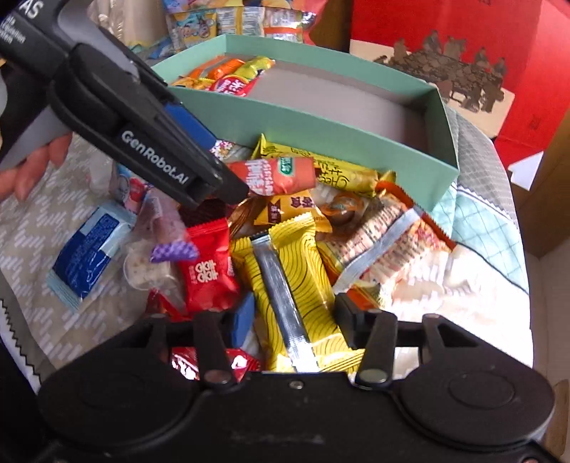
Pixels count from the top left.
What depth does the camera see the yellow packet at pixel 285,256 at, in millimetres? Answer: approximately 149 millimetres
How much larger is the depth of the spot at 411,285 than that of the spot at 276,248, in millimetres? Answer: approximately 39 millimetres
